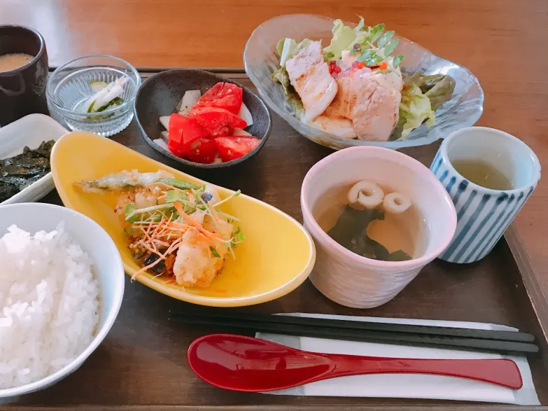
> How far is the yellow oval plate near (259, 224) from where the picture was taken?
38.1 cm
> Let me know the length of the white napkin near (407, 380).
15.6 cm
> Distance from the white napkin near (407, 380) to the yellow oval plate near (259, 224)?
12.6 cm
